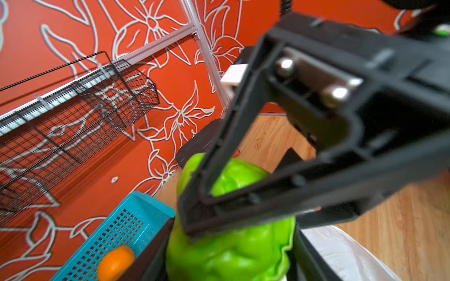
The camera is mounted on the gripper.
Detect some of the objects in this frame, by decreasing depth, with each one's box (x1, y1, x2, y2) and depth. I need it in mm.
blue plastic basket: [51, 192, 175, 281]; 469 mm
orange fruit: [97, 246, 135, 281]; 367 mm
white plastic bag: [302, 226, 401, 281]; 230 mm

